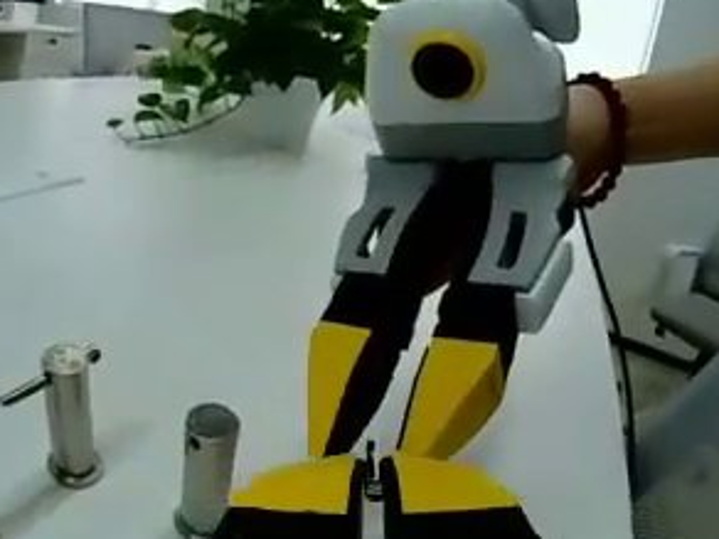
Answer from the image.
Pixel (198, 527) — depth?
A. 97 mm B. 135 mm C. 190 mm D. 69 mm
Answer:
C
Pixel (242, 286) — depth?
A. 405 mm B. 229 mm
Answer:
A
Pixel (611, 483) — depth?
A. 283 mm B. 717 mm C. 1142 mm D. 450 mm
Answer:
A
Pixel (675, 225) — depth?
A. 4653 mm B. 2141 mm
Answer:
B
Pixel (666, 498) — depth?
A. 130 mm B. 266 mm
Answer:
B
